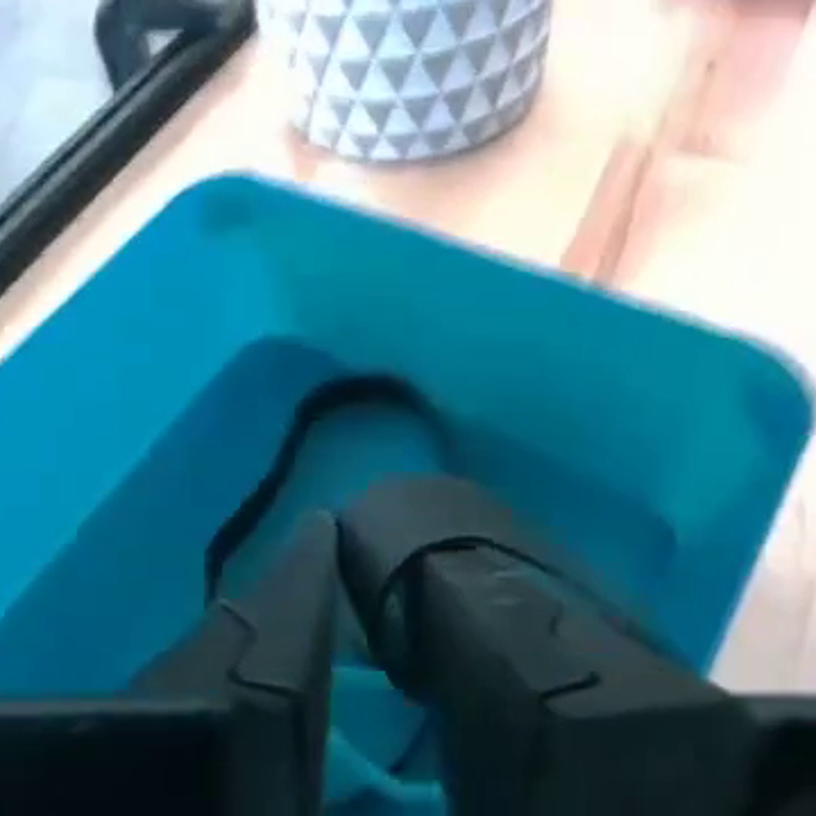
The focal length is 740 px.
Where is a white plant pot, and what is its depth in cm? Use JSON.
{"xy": [413, 69], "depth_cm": 29.0}
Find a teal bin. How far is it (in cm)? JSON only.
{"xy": [1, 581], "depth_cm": 23.1}
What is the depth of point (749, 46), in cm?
33.9
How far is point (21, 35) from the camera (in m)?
2.386
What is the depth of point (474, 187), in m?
0.314
